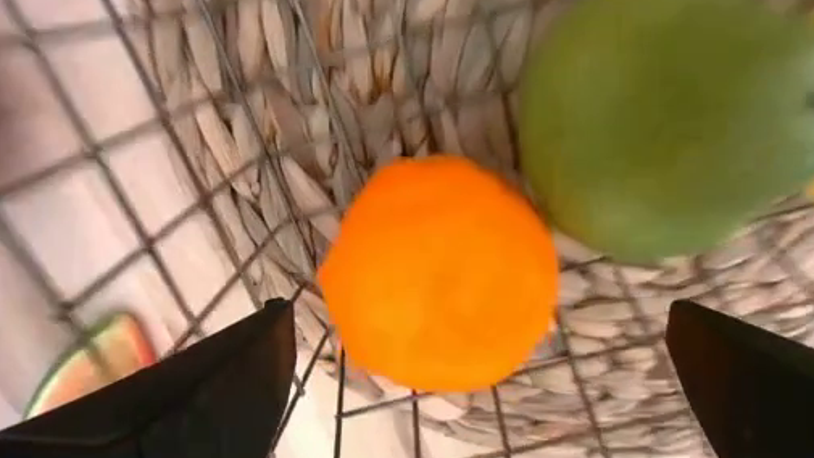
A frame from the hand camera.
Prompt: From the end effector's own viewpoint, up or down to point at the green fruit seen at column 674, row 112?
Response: up

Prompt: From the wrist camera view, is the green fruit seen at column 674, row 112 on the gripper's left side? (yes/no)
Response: no

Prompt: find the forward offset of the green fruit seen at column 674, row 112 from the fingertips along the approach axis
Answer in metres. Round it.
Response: 0.03 m

